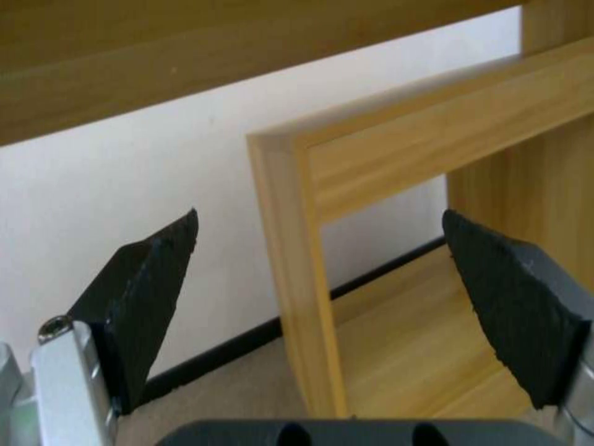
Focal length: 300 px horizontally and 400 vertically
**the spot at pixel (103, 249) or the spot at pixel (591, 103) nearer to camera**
The spot at pixel (591, 103)

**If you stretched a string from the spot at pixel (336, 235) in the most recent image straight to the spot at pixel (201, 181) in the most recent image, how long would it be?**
40.5 cm

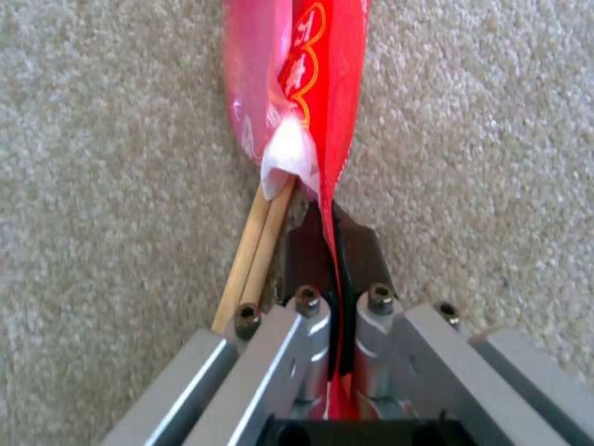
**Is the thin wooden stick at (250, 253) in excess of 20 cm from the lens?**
No

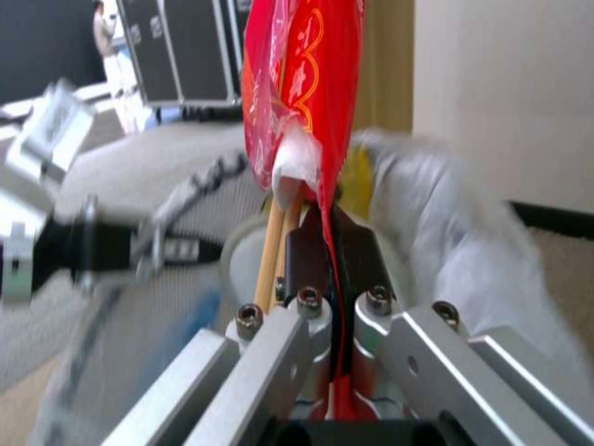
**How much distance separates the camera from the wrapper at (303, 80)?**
14.2 cm

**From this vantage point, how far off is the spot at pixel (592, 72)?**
62.1 cm

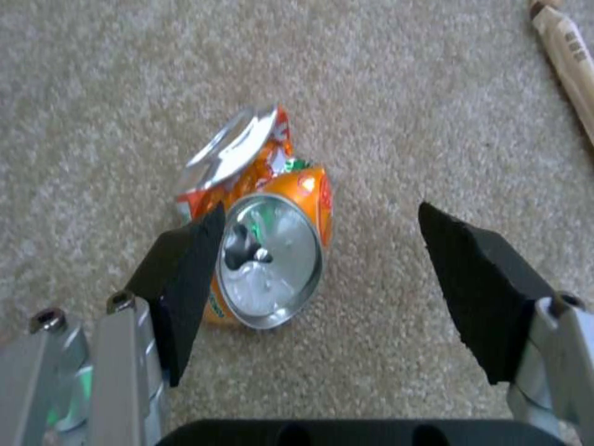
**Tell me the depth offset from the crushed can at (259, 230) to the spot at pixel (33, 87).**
6.5 cm

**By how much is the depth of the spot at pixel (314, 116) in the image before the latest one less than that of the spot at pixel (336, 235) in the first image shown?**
76.3 cm

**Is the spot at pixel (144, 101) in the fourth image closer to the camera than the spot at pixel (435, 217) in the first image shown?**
Yes

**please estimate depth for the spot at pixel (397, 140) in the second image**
16.6 cm

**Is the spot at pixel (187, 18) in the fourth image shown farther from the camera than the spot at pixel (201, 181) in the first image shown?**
No

